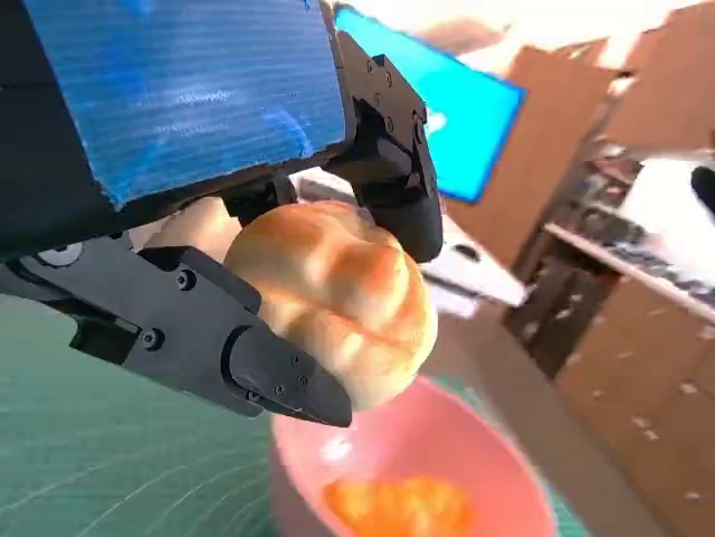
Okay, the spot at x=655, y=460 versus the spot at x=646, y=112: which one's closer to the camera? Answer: spot at x=655, y=460
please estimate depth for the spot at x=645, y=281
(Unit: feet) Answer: 7.2
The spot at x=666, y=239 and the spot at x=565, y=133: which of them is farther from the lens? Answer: spot at x=565, y=133
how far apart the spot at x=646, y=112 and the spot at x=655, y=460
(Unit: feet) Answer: 6.7
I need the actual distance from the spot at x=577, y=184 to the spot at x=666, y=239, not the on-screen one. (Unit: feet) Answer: 2.6
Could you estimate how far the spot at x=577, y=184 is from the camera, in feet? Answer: 10.1
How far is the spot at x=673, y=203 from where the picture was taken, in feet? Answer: 8.3
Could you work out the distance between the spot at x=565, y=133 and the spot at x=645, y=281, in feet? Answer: 4.5
